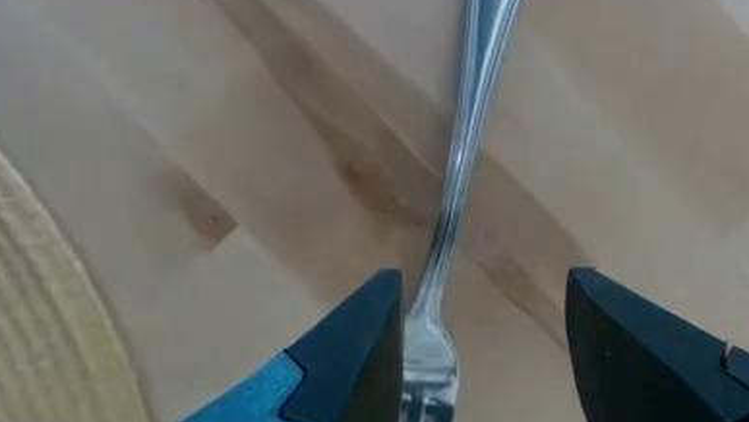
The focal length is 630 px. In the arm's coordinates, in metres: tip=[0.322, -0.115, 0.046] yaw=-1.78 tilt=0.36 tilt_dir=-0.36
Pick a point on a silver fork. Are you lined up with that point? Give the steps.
Silver fork: at (451, 200)
Spot straight below the gripper: (468, 267)
Offset right in the picture ≈ -0.005 m
Offset up in the picture ≈ 0.017 m
Picture right, in the arm's axes = (cos(yaw), sin(yaw)) = (cos(-1.78), sin(-1.78)) = (-0.208, -0.978)
Picture up, in the arm's axes = (-sin(yaw), cos(yaw)) = (0.978, -0.208)
Move = offset right * picture right + offset up * picture up = -0.005 * (-0.208, -0.978) + 0.017 * (0.978, -0.208) = (0.018, 0.001) m
New position = tip + move = (0.322, -0.115) + (0.018, 0.001) = (0.340, -0.114) m
Distance to move = sqrt(0.018^2 + 0.001^2) = 0.018 m
Lined up (within 0.02 m)? 0.018 < 0.02, so yes
